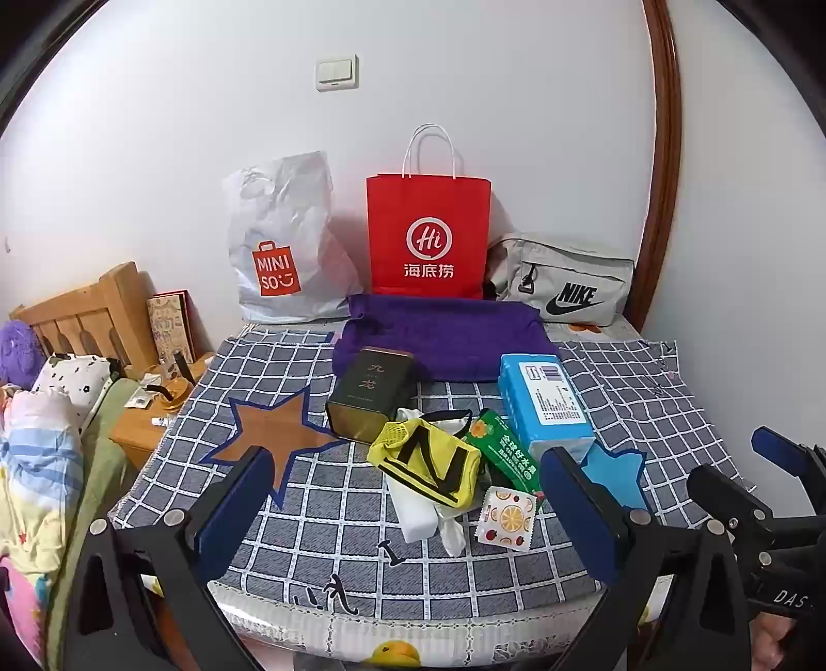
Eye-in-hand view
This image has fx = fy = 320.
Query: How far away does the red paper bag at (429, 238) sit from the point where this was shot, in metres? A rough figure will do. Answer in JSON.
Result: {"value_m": 0.56}
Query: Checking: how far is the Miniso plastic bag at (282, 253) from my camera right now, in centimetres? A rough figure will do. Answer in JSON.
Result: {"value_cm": 49}
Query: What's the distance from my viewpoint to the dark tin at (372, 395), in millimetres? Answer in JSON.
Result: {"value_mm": 361}
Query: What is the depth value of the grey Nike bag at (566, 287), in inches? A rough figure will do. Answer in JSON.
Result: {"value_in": 23}
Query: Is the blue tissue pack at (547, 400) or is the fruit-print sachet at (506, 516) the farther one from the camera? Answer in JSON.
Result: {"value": "blue tissue pack"}
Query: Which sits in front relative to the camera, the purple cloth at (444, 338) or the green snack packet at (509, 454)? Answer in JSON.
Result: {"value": "green snack packet"}
